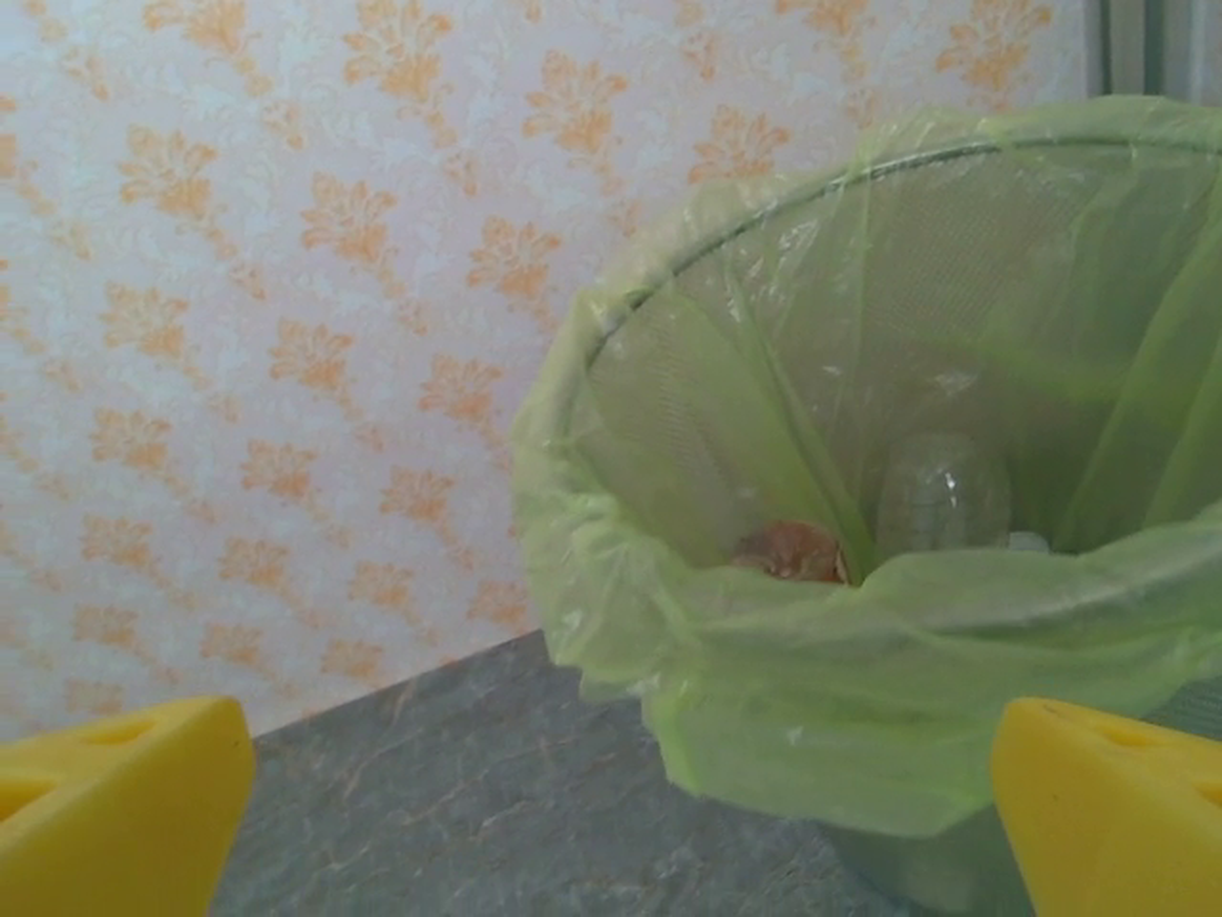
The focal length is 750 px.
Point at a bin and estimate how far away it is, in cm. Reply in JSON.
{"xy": [860, 631], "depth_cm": 16.6}
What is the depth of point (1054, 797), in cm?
8.1
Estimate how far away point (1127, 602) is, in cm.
15.0
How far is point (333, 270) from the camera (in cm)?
43.6
